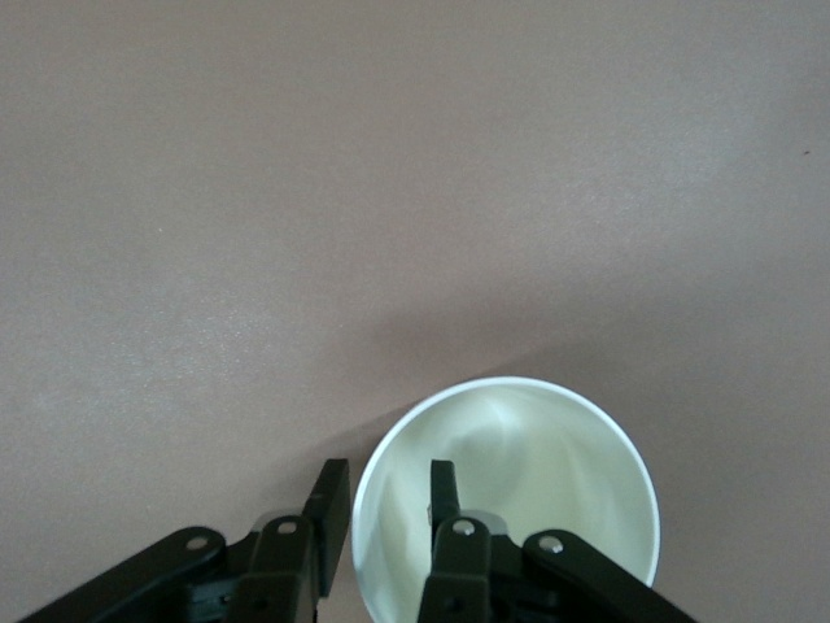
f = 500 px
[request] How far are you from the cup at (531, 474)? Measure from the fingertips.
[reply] 5.9 cm.
